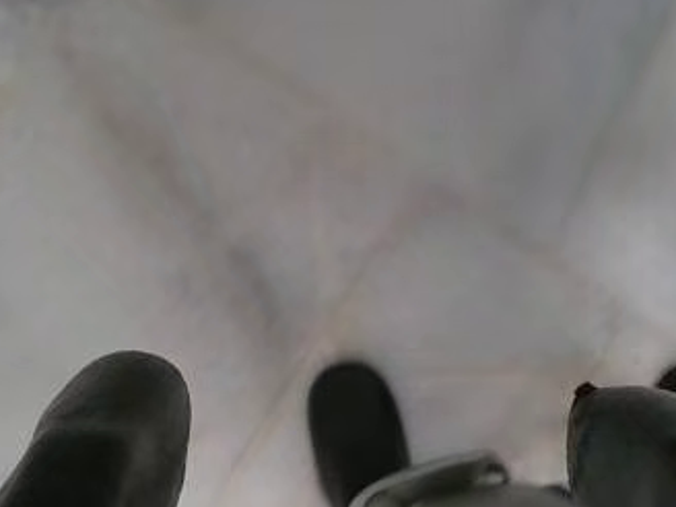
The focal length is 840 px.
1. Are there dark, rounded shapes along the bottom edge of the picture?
Yes, there are.
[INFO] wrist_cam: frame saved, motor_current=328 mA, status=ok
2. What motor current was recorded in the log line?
The recorded motor current was 328 mA.
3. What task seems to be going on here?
No clear task can be made out, as the gripper just seems to be held above a bare floor.
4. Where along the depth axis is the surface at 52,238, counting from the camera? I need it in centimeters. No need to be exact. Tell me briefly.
Depth: 63 cm.
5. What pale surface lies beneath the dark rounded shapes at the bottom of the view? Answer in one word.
Floor
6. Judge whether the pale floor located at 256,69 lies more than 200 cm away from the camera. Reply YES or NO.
NO
